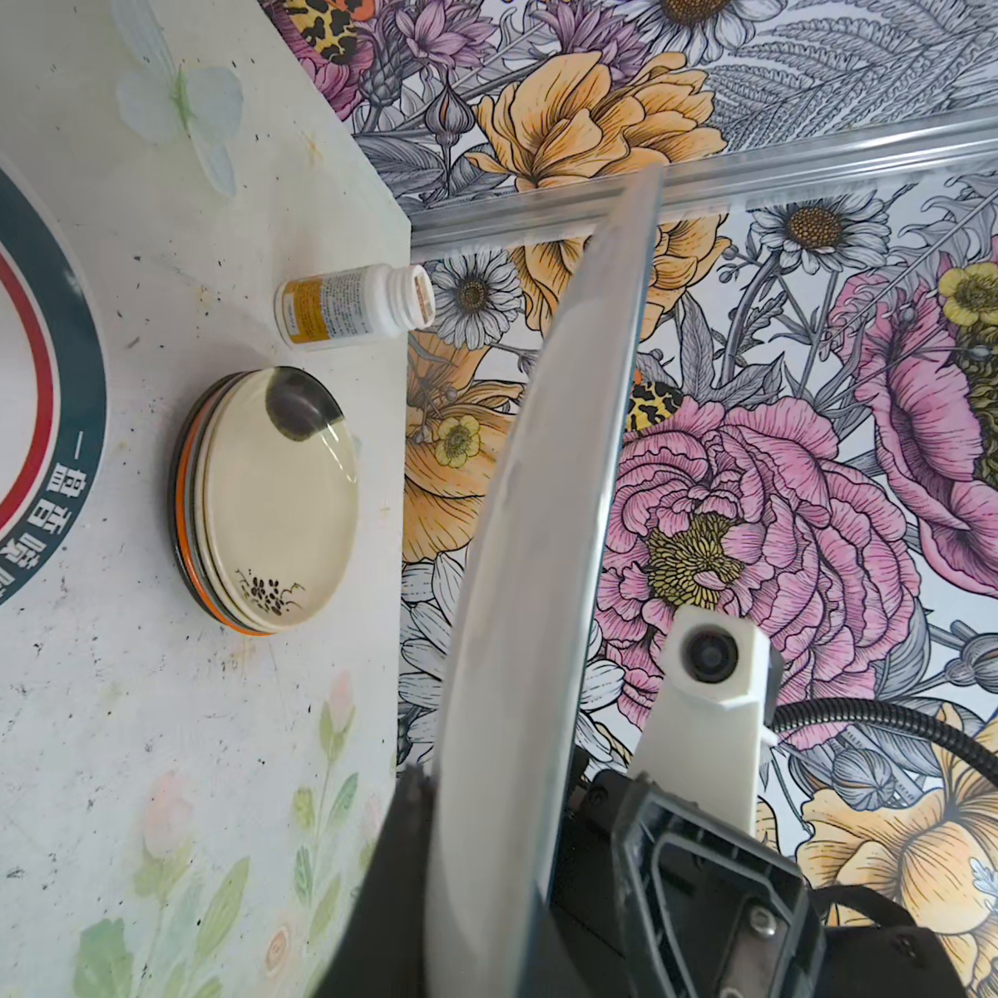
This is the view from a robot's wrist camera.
Q1. At what distance from the camera does the cream floral plate appear? Answer in a sentence.
A1. From the lens, the cream floral plate is about 35.8 centimetres away.

Q2. Range to the white pill bottle? Answer in a sentence.
A2. The range from the camera to the white pill bottle is 38.2 centimetres.

Q3. I need the length of the white pill bottle. Answer in a sentence.
A3. The true length of the white pill bottle, not its pixel size, is 11.3 centimetres.

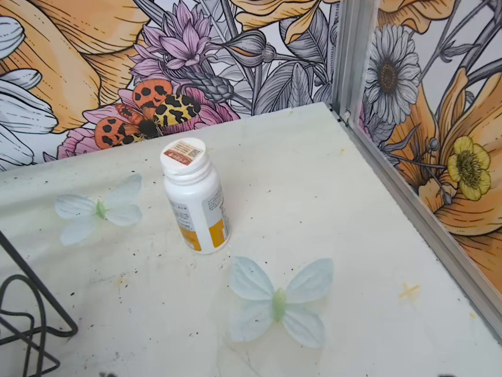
Q4. At what distance from the camera does the small white pill bottle appear? Answer in a sentence.
A4. From the lens, the small white pill bottle is about 27.7 centimetres away.

Q5. I need the length of the small white pill bottle. Answer in a sentence.
A5. The true length of the small white pill bottle, not its pixel size, is 10.9 centimetres.

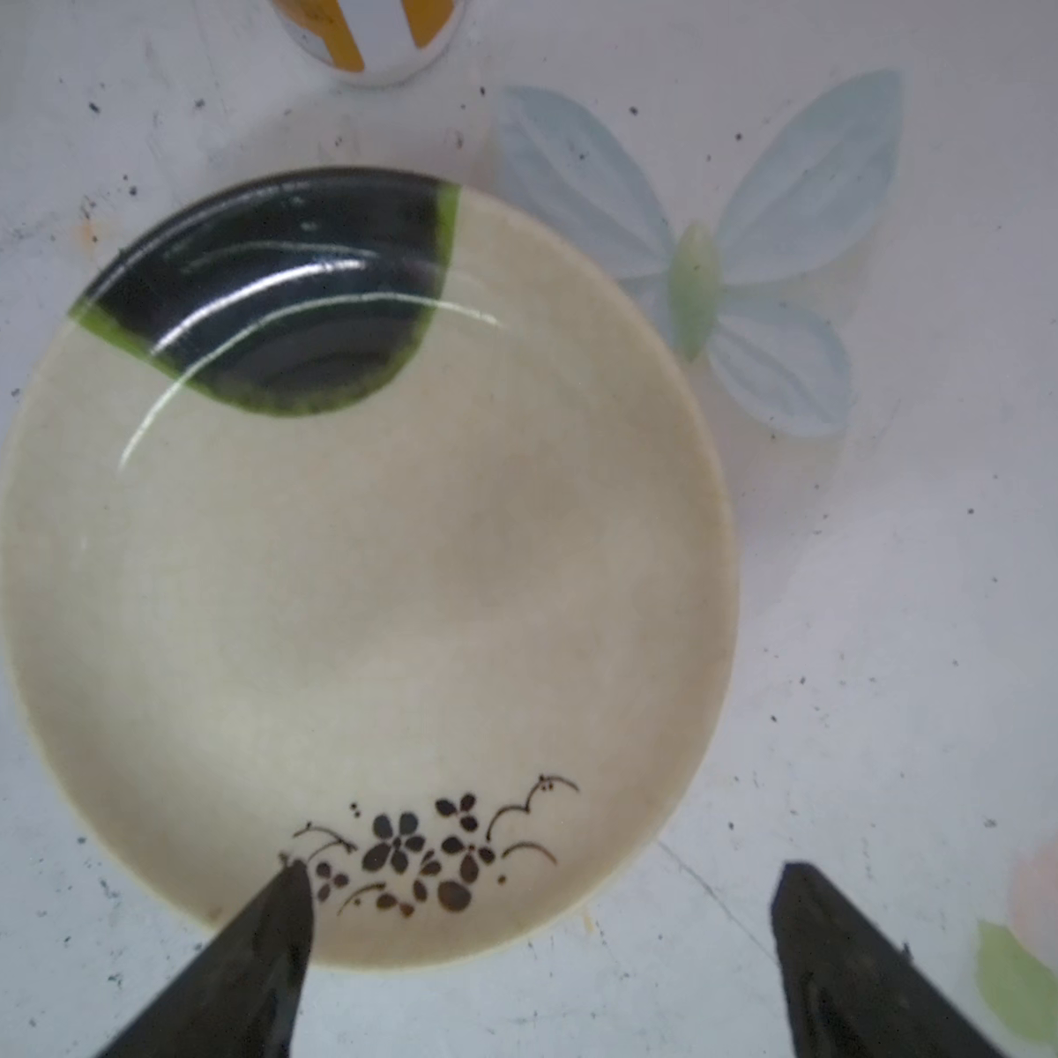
Q6. At what distance from the camera does the cream plate appear? Answer in a sentence.
A6. From the lens, the cream plate is about 14.0 centimetres away.

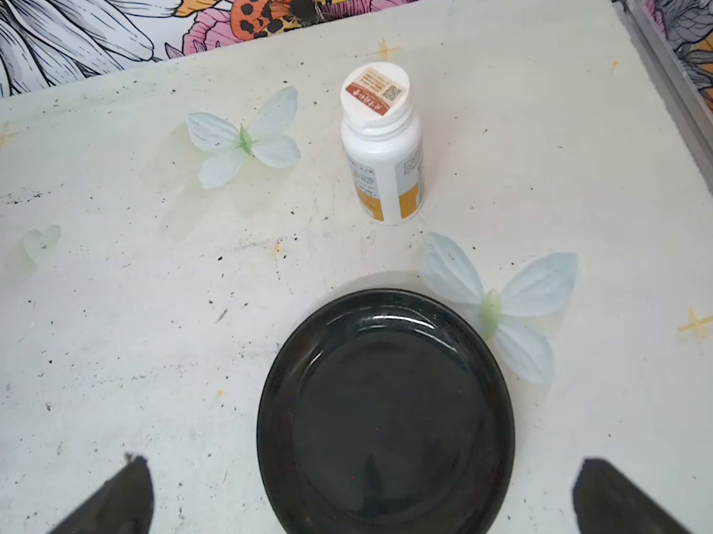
Q7. At what distance from the camera does the small white bottle appear? Answer in a sentence.
A7. From the lens, the small white bottle is about 25.0 centimetres away.

